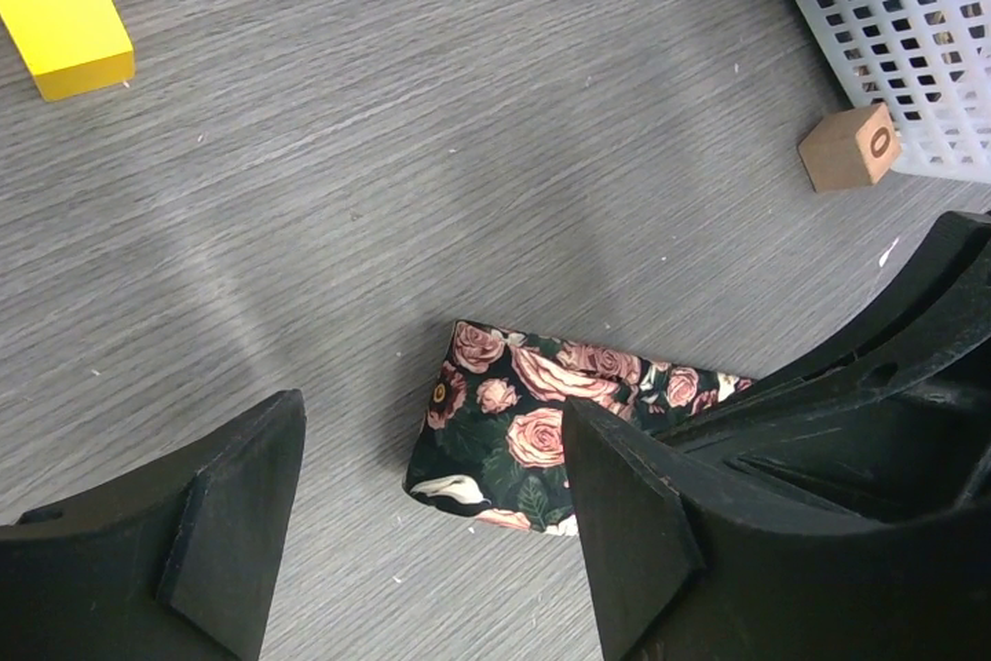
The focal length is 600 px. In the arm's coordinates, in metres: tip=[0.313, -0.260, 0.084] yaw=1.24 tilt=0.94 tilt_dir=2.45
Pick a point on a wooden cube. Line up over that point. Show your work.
Wooden cube: pixel (851, 148)
Spot straight below the gripper: (346, 380)
Gap right in the image ≈ 0.246 m
Gap up in the image ≈ 0.107 m
Image right, in the arm's axes = (cos(yaw), sin(yaw)) = (cos(1.24), sin(1.24)) = (0.325, 0.946)
Image up, in the arm's axes = (-sin(yaw), cos(yaw)) = (-0.946, 0.325)
Move = gap right × image right + gap up × image up = 0.246 × (0.325, 0.946) + 0.107 × (-0.946, 0.325) = (-0.021, 0.267) m
Goal = tip + move = (0.313, -0.260) + (-0.021, 0.267) = (0.292, 0.007) m
Length of the move = √((-0.021)² + 0.267²) = 0.268 m
Lined up already (within 0.02 m)? 0.268 ≥ 0.02, so no
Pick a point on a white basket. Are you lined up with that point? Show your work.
White basket: pixel (915, 51)
Spot straight below the gripper: (346, 380)
Gap right in the image ≈ 0.247 m
Gap up in the image ≈ 0.143 m
Image right, in the arm's axes = (cos(yaw), sin(yaw)) = (cos(1.24), sin(1.24)) = (0.325, 0.946)
Image up, in the arm's axes = (-sin(yaw), cos(yaw)) = (-0.946, 0.325)
Move = gap right × image right + gap up × image up = 0.247 × (0.325, 0.946) + 0.143 × (-0.946, 0.325) = (-0.055, 0.280) m
Goal = tip + move = (0.313, -0.260) + (-0.055, 0.280) = (0.258, 0.020) m
Length of the move = √((-0.055)² + 0.280²) = 0.285 m
Lined up (within 0.02 m)? 0.285 ≥ 0.02, so no
